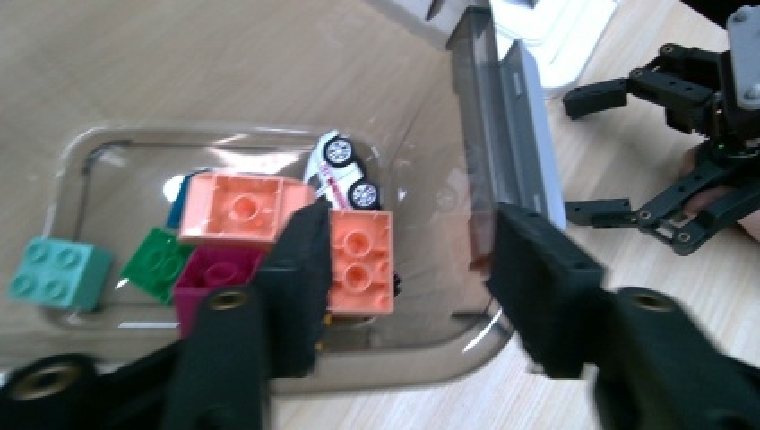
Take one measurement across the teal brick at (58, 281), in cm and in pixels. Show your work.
Actual size ≈ 3.3 cm
Opposite edges: (52, 306), (70, 241)
Size in pixels = √((70 − 52)² + (306 − 241)²) = 67 px
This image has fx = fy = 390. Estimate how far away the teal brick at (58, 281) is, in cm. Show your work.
Depth = focal length × actual size ÷ size in pixels = 390 × 3.3 ÷ 67 = 19.2 cm
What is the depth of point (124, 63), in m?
0.259
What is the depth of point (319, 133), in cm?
26.3
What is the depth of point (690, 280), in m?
0.270
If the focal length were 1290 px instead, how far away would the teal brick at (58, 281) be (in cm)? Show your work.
Depth = focal length × actual size ÷ size in pixels = 1290 × 3.3 ÷ 67 = 63.5 cm
